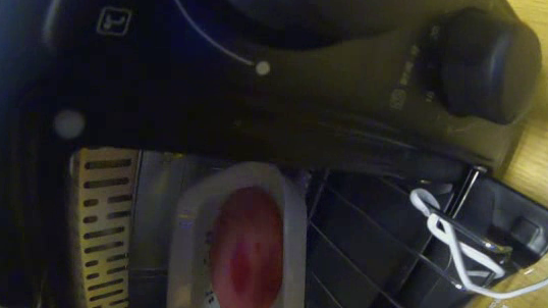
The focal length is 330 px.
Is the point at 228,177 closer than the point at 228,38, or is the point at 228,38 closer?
the point at 228,38

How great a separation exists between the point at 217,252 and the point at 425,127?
6.73 inches

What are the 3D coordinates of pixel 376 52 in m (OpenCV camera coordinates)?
(0.023, -0.028, 0.071)

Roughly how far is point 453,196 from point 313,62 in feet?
0.28

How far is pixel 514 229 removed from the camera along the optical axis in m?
0.10

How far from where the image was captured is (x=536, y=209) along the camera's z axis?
92mm

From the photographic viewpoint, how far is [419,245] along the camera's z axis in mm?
124

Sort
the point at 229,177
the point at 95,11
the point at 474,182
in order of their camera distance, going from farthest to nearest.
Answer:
1. the point at 229,177
2. the point at 474,182
3. the point at 95,11

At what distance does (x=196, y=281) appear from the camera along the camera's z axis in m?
0.21

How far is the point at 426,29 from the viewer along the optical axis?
0.07 metres

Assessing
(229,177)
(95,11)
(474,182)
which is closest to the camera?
(95,11)

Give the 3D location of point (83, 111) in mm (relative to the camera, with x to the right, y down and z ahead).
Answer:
(-35, -10, 52)

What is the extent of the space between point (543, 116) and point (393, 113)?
0.376 ft

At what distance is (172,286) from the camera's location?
210 millimetres

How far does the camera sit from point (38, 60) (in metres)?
0.04

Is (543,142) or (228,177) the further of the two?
(228,177)

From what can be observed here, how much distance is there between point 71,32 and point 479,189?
139 millimetres

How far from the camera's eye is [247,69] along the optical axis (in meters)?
0.06

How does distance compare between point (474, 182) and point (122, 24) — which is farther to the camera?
point (474, 182)

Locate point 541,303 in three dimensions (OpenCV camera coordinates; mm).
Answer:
(129, 78, 101)

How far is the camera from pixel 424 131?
0.09m

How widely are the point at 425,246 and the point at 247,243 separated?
103 millimetres
